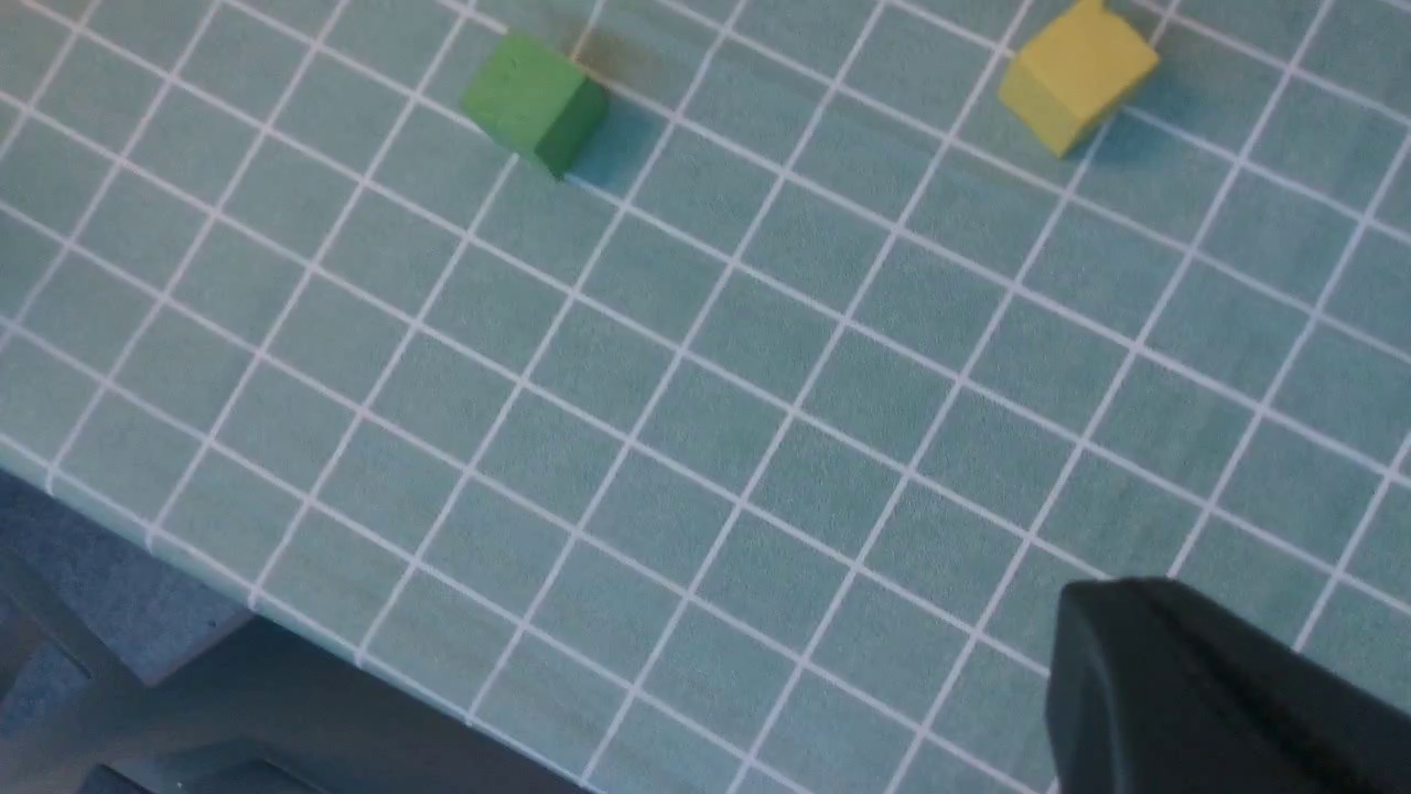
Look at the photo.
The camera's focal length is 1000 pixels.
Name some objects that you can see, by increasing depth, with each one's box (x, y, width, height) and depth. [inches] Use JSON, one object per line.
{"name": "yellow cube", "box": [1000, 0, 159, 157], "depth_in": 13.4}
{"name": "green cube", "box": [461, 31, 146, 148], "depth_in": 14.3}

